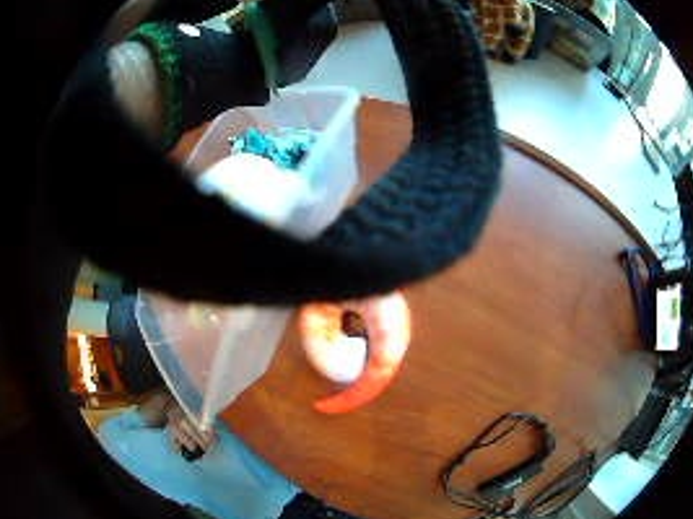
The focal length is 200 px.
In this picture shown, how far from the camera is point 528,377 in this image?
0.14 metres

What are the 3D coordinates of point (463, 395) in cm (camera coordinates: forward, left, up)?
(15.9, -12.0, -14.9)

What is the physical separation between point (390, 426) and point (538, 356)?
187mm

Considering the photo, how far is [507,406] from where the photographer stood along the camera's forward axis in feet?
0.45

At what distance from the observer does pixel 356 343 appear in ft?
0.61

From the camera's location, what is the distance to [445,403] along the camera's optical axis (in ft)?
0.54

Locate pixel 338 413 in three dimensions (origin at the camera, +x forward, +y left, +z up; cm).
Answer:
(19.3, 1.5, -18.1)

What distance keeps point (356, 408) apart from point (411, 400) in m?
0.06

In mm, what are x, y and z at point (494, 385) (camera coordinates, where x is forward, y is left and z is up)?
(150, -154, -140)

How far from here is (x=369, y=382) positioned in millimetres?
160

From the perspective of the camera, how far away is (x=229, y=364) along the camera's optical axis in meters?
0.14

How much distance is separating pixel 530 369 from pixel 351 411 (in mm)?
211

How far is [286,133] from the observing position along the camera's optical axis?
23.1 cm

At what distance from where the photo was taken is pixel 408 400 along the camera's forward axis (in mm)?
175

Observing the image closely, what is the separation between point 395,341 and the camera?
16.1cm
